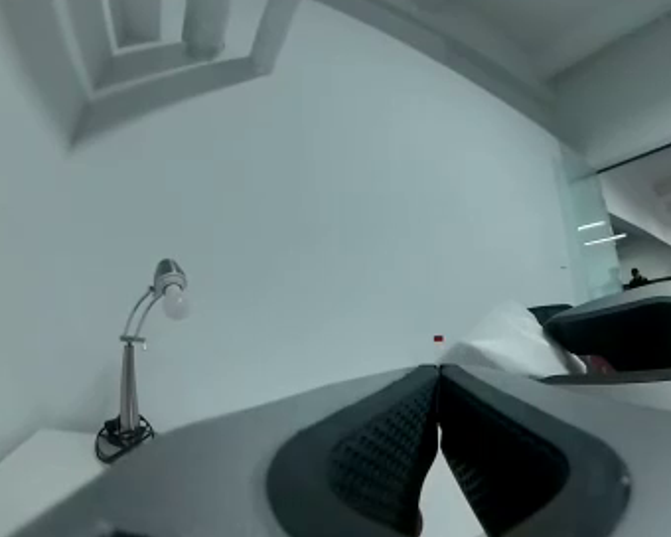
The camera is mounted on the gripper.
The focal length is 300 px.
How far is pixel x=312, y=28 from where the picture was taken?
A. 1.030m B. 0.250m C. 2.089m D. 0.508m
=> A.
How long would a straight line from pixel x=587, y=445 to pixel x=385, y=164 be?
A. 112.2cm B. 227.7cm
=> A.
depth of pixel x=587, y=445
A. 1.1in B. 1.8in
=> B.
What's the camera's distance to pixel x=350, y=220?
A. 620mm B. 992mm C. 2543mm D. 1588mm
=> B.
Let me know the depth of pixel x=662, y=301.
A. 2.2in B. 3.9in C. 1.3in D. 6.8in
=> B.
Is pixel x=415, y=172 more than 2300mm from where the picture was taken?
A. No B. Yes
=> A.
